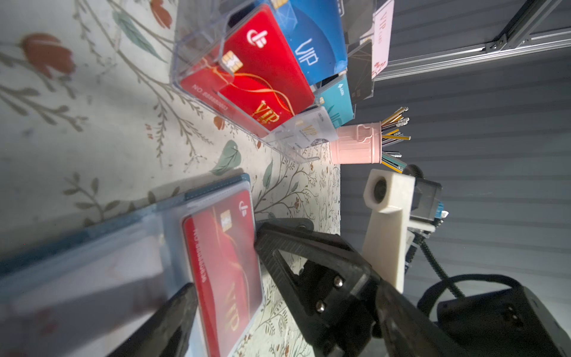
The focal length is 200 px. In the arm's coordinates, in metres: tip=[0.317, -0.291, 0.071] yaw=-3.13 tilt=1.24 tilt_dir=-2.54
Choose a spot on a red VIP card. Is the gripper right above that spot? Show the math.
Red VIP card: pixel (219, 229)
Where the gripper would land: (210, 281)
Offset right in the image ≈ 0.004 m
Offset up in the image ≈ 0.025 m
Image right, in the arm's axes = (cos(yaw), sin(yaw)) = (cos(-3.13), sin(-3.13)) = (-1.000, -0.012)
Image up, in the arm's axes = (-sin(yaw), cos(yaw)) = (0.012, -1.000)
Move = offset right × image right + offset up × image up = 0.004 × (-1.000, -0.012) + 0.025 × (0.012, -1.000) = (-0.004, -0.025) m
New position = tip + move = (0.317, -0.291) + (-0.004, -0.025) = (0.313, -0.316) m
Length of the move = √((-0.004)² + (-0.025)²) = 0.025 m
Lined up (within 0.02 m)? 0.025 ≥ 0.02, so no
